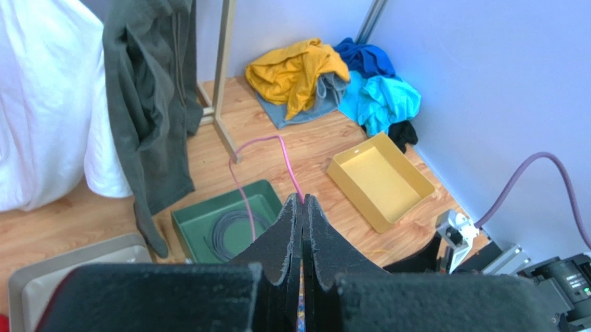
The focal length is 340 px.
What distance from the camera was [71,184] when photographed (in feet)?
1.76

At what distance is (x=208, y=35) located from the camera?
0.78m

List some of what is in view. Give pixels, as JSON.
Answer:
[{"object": "thin pink cable", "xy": [286, 158]}]

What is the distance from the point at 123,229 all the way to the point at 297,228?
61.7 centimetres

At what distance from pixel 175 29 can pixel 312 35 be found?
20.06 inches

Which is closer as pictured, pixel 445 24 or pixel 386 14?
pixel 445 24

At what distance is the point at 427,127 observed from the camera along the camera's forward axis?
96.1 cm

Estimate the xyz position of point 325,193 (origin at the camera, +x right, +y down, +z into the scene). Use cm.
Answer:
(7.1, 6.3, 78.5)

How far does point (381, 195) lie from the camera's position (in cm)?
82.3

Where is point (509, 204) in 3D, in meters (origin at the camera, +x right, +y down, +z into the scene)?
(0.536, 0.096, 0.823)

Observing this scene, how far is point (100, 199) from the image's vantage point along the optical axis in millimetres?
645

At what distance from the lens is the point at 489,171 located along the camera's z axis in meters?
0.84

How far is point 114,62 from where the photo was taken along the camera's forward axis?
33.1 cm

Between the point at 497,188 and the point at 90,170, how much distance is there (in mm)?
872

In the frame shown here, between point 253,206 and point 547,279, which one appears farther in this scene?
point 253,206

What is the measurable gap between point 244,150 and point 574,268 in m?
0.63

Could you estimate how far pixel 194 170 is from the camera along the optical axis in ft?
2.40

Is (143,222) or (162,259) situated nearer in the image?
(143,222)
